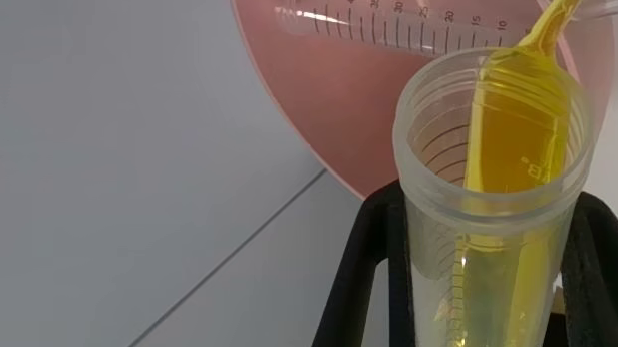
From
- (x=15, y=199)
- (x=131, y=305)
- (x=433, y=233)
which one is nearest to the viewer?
(x=433, y=233)

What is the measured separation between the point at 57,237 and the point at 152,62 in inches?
3.74

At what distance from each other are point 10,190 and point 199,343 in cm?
18.1

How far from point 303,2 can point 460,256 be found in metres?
0.165

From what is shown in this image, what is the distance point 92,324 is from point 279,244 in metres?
0.139

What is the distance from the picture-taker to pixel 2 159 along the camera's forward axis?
0.300 meters

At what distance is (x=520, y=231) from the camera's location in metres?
0.102

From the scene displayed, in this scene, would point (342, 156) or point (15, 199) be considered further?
point (15, 199)

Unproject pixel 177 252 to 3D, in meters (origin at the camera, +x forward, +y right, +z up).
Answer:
(0.395, -0.074, -0.047)

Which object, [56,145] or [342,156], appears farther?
[56,145]

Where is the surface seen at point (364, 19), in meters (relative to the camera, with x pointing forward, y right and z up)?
(0.245, 0.022, 0.057)

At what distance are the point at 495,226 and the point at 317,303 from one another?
448 mm

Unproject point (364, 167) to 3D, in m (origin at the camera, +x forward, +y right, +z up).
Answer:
(0.288, 0.025, 0.002)

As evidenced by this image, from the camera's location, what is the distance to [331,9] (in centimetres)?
24.8

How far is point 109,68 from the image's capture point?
31.7cm

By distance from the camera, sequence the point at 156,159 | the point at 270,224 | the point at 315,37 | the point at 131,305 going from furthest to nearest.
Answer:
the point at 270,224 → the point at 131,305 → the point at 156,159 → the point at 315,37

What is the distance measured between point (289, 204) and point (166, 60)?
15.1 centimetres

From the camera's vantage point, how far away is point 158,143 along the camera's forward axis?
13.89 inches

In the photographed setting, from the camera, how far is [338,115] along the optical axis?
0.292 meters

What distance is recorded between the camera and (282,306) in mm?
500

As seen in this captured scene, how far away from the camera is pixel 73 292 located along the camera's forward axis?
35.3 cm

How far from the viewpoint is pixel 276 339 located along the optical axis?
513 millimetres

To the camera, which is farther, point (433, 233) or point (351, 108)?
point (351, 108)
